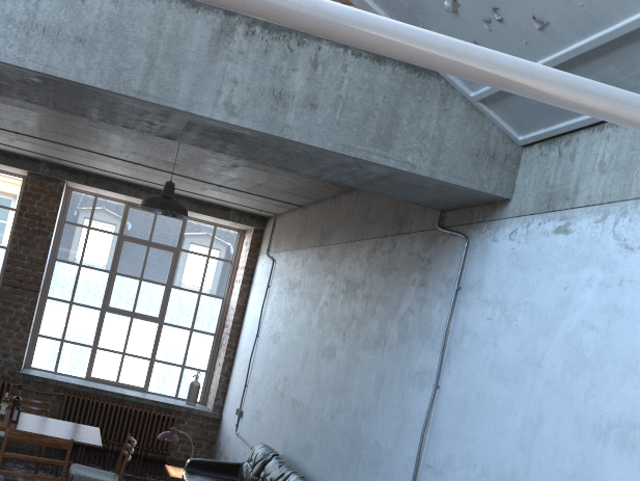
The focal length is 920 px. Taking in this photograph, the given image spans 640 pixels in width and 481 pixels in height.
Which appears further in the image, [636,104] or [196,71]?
[196,71]

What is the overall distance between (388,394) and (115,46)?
3462mm

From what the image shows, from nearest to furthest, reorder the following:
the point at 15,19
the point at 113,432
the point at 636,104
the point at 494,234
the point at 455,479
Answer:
the point at 636,104 < the point at 15,19 < the point at 455,479 < the point at 494,234 < the point at 113,432

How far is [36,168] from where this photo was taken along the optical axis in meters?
13.2

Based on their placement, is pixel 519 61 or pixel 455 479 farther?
pixel 455 479

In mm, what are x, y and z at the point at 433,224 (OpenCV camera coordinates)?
(876, -117, 7262)

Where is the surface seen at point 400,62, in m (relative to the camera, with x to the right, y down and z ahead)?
(0.50, -1.10, 5.88)

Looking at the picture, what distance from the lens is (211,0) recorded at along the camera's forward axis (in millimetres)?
2366

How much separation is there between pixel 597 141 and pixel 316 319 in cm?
513

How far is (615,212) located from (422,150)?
1434 mm

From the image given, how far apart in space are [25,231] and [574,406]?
33.5 ft

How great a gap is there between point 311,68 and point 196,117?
770 millimetres

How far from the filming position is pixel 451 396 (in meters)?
6.14

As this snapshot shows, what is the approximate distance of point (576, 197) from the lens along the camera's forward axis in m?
5.25

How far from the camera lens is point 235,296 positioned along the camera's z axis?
1417cm

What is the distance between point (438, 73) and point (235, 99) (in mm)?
1310

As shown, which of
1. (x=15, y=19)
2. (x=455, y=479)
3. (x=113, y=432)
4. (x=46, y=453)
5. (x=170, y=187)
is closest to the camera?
(x=15, y=19)

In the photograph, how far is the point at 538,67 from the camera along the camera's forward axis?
2.57 m

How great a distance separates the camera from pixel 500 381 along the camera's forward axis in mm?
5541

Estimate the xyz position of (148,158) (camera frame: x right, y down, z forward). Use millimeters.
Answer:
(-2017, -964, 10802)

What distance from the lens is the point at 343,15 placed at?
7.95ft

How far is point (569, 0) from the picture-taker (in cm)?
449

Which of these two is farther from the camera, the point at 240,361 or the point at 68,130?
the point at 240,361
